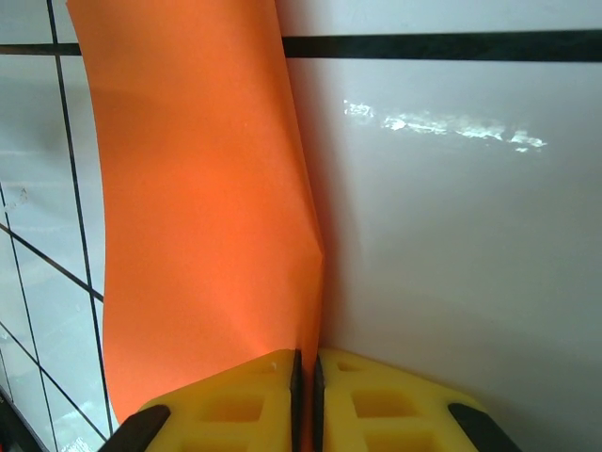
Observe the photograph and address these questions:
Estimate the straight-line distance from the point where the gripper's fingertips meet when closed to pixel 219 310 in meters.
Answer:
0.032

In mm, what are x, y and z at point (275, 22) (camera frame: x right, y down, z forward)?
(-5, -40, 72)

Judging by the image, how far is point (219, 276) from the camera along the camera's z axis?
4.09 inches

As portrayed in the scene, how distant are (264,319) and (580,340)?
66 millimetres

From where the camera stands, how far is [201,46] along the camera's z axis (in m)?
0.085

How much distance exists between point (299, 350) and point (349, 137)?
0.163ft

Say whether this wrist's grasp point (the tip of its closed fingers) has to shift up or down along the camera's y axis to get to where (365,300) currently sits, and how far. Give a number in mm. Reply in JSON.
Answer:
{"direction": "up", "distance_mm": 19}

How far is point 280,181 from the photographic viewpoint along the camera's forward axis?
0.266 feet

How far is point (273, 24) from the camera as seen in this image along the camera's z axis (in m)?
0.072

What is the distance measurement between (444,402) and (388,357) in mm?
17

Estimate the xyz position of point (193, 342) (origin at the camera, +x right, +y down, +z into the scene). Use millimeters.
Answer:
(-35, 37, 121)

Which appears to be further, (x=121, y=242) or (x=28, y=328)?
(x=28, y=328)

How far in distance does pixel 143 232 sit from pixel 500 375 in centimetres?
10.8

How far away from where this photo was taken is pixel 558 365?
60 millimetres

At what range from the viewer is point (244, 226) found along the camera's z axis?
0.303ft

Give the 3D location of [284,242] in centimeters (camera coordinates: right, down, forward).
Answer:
(-0.4, 0.3, 8.5)

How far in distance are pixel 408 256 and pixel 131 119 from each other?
0.092m

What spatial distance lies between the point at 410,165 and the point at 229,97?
0.044 m

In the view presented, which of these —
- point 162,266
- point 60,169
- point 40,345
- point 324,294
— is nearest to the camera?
point 324,294

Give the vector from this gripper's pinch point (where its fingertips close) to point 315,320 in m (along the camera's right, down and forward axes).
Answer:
(0.001, -0.014, -0.008)

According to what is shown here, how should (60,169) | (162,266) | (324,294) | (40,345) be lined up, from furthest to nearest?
(40,345), (60,169), (162,266), (324,294)

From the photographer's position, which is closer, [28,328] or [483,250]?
[483,250]

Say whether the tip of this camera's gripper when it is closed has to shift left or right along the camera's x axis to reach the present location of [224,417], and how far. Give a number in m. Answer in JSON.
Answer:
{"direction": "left", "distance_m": 0.017}

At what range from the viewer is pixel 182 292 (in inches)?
4.65

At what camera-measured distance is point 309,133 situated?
0.078 m

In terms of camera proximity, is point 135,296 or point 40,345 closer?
point 135,296

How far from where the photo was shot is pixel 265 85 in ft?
0.250
